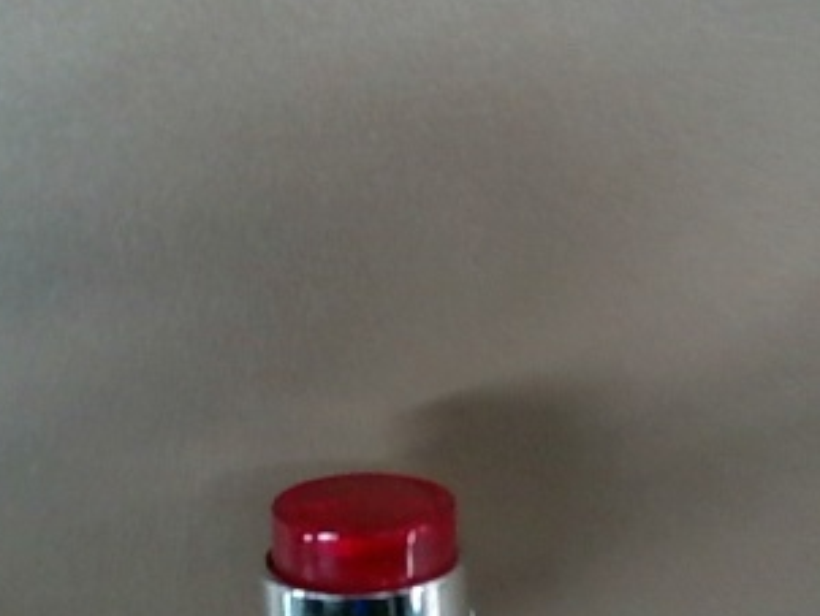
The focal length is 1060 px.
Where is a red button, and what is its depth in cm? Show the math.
Position in the image: (357, 533)
Endpoints: (272, 533), (454, 533)
Size in pixels = 454 - 272 = 182 px
True size ≈ 2.3 cm
Distance from the camera = focal length × true size / size in pixels = 1060 × 2.3 / 182 = 13.4 cm
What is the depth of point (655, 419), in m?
0.150
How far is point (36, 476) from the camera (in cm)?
15.7
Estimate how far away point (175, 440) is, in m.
0.154
